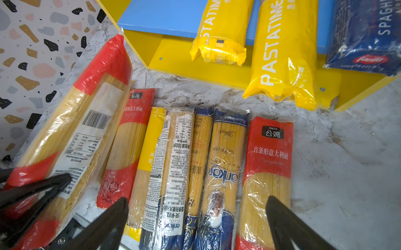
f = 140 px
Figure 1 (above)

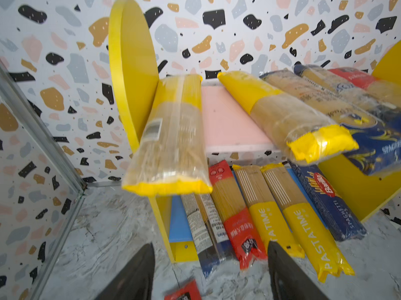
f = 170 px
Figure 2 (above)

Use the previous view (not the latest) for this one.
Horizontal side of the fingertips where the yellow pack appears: right
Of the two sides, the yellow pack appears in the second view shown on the right.
